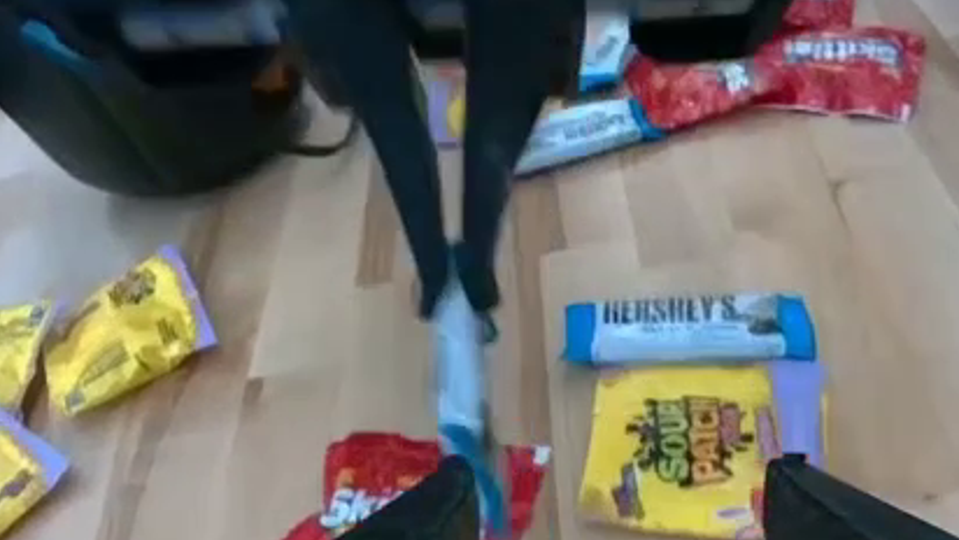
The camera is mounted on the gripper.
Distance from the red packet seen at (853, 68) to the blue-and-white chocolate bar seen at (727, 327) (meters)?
About 0.177 meters apart.
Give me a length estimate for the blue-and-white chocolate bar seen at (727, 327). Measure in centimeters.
around 9.3 centimeters
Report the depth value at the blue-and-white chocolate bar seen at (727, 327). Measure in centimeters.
That's 28.2 centimeters.
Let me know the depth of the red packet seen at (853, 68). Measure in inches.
About 14.5 inches from the camera.
